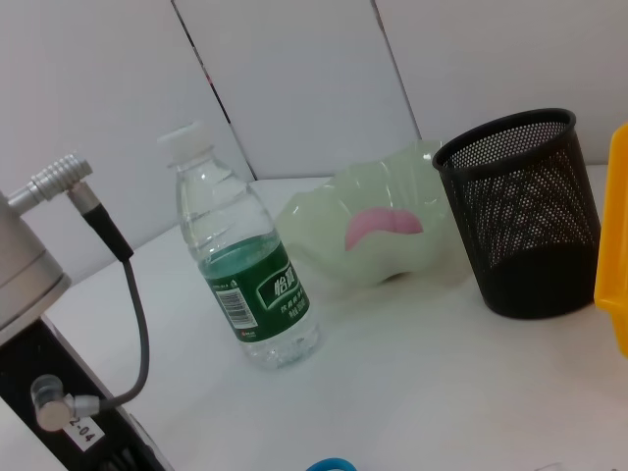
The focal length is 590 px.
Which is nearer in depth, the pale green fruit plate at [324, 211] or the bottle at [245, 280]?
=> Between the pale green fruit plate at [324, 211] and the bottle at [245, 280], the lens is nearest to the bottle.
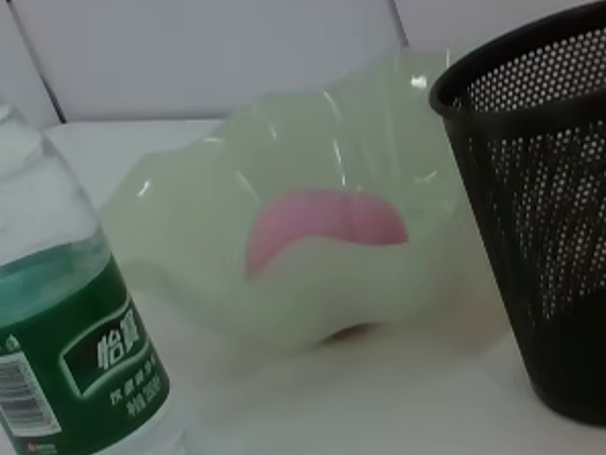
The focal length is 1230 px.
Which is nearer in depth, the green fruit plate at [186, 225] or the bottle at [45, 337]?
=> Between the green fruit plate at [186, 225] and the bottle at [45, 337], the lens is nearest to the bottle.
